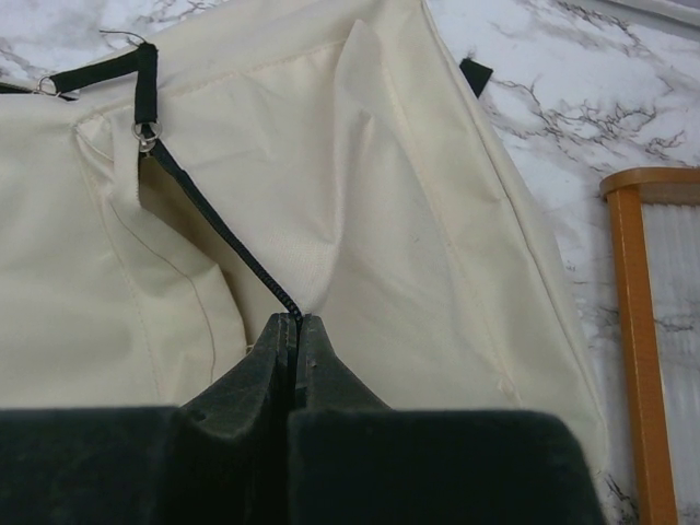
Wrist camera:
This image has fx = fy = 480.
Roughly how much farther back than point (x=101, y=316) is point (x=626, y=264) (centimetres)? No need to be exact.
Answer: 7 cm.
Report the depth value at point (x=240, y=345). (in centimetres) No need to be exact.
Answer: 26 cm.
From where the camera is, is point (x=539, y=133) the more distant one compared to point (x=269, y=303)?
Answer: Yes.
